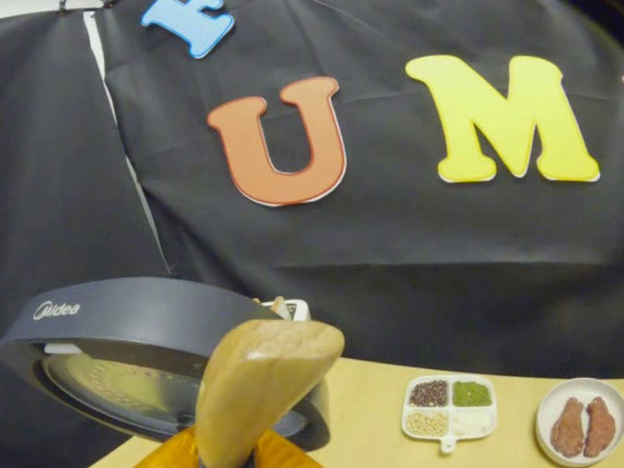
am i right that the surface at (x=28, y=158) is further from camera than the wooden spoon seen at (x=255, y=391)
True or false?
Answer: true
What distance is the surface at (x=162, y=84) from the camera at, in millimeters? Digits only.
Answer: 671
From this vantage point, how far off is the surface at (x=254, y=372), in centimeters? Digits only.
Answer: 7.5
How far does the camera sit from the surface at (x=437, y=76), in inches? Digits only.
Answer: 21.2
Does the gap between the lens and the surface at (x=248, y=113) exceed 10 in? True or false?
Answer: true
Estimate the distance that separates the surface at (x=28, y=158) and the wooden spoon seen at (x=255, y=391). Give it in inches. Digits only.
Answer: 42.4
